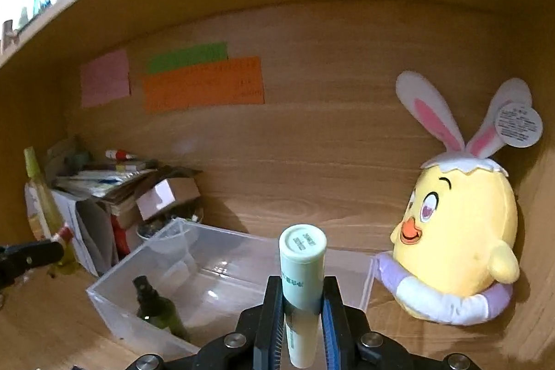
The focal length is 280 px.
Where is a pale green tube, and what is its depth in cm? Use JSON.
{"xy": [302, 279], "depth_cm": 9.4}
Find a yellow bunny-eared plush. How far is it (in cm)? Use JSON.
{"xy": [460, 251], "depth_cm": 21.4}
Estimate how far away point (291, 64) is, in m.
0.314
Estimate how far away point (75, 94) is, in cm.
39.4
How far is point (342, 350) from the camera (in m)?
0.070
